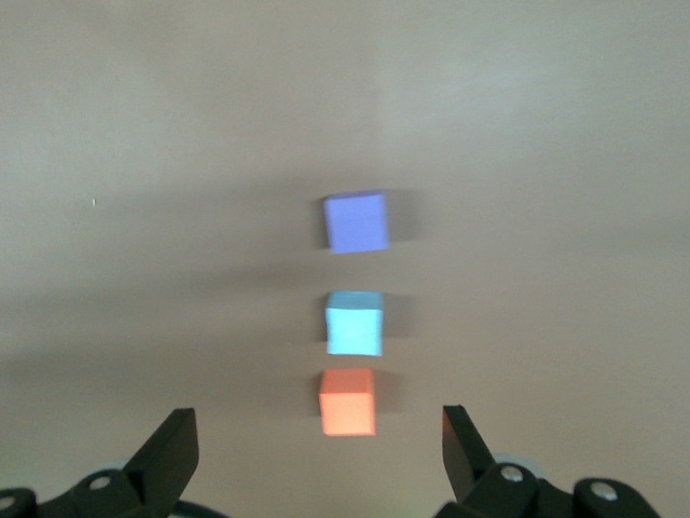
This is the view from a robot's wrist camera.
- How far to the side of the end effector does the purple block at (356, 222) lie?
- Right 2.3cm
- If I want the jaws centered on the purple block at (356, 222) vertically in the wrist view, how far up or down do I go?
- Up 6.7cm
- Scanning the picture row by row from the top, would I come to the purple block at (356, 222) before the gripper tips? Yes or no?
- Yes
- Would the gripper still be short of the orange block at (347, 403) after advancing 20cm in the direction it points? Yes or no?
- Yes
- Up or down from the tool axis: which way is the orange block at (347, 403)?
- Down
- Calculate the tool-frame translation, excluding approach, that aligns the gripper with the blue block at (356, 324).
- Right 2.4cm, then down 5.5cm
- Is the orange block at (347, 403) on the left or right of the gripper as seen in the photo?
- Right
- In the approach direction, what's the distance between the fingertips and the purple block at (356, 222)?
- 29.7cm
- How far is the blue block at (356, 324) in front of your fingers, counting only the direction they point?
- 33.3cm
